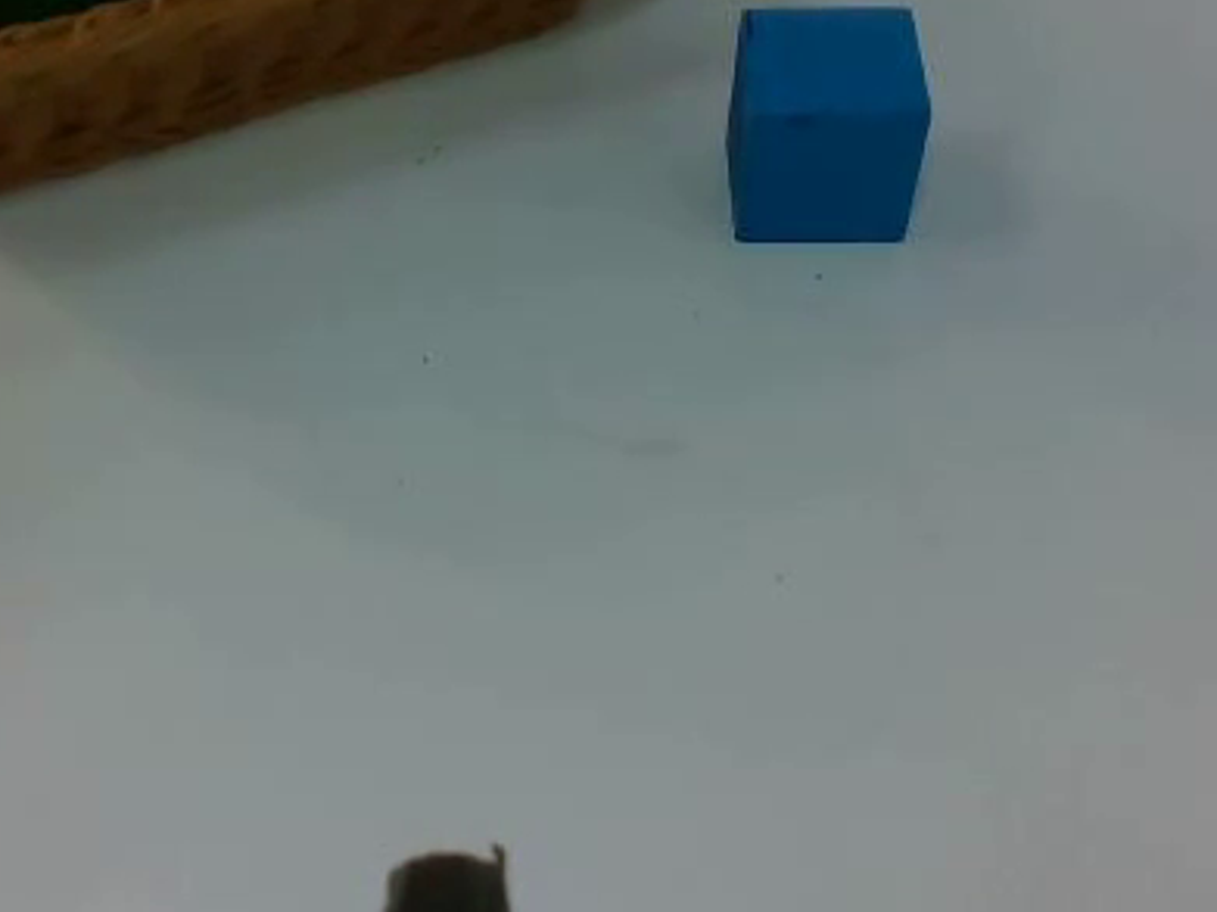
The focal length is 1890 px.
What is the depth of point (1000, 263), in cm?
55.5
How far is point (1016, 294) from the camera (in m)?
0.547
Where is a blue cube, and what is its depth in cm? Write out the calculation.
Pixel: (829, 101)
Edge pixels: (829, 10), (829, 241)
Apparent size = 241 - 10 = 231 px
True size: about 6.6 cm
Depth = focal length * true size / apparent size = 1890 * 6.6 / 231 = 54.0 cm
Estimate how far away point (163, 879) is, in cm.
43.3
